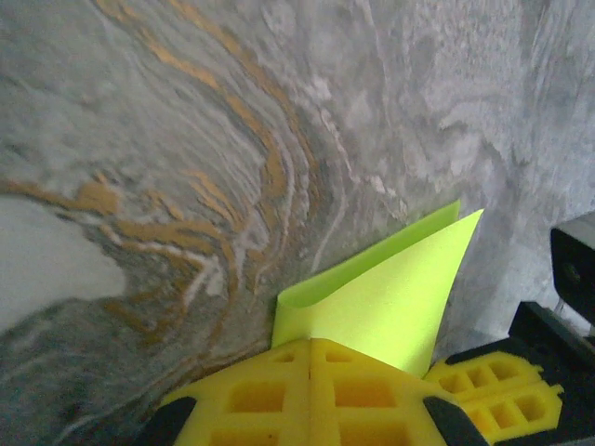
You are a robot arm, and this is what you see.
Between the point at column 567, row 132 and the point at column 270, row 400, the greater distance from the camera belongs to the point at column 567, row 132.
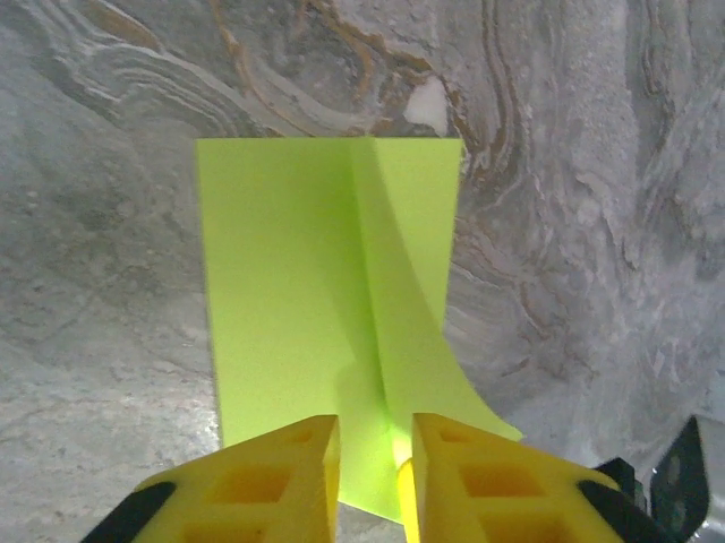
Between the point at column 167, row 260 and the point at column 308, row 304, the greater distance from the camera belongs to the point at column 308, row 304.
